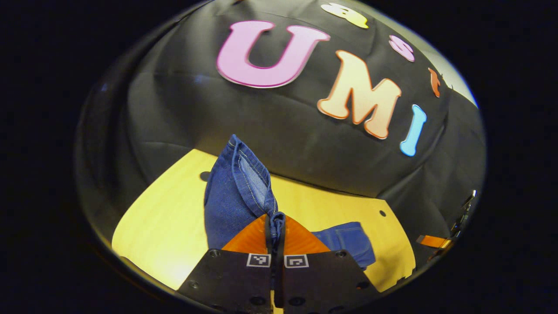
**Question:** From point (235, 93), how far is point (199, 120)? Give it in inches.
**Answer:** 7.0 inches.

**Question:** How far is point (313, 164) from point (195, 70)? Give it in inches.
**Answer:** 23.4 inches.

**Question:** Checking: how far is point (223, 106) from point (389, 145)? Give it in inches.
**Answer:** 24.9 inches.

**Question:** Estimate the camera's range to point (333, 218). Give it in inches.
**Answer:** 17.1 inches.

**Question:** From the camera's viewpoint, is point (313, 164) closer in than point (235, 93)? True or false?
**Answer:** False.

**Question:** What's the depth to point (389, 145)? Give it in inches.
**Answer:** 16.7 inches.

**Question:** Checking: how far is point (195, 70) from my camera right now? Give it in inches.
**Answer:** 12.6 inches.

